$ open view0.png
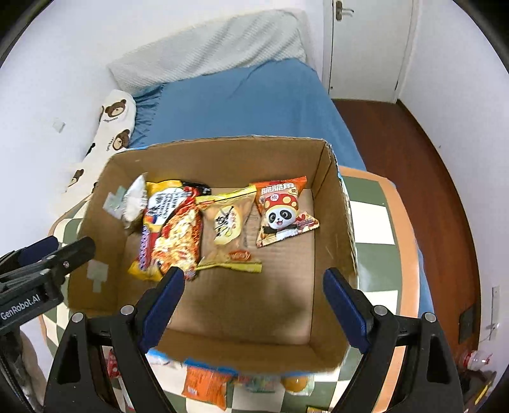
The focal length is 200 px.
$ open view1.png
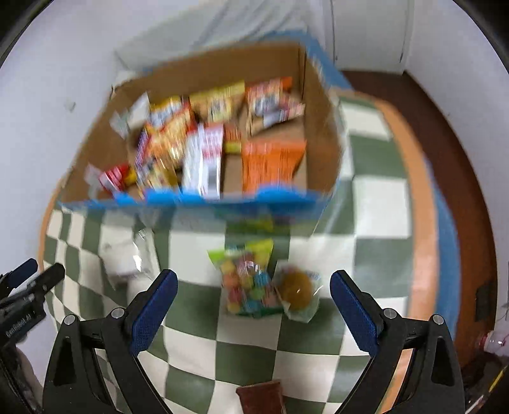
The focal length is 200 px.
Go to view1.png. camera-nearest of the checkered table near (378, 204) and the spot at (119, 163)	The checkered table near (378, 204).
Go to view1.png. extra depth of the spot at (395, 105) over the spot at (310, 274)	92.0 cm.
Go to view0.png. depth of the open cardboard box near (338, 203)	20.1 cm.
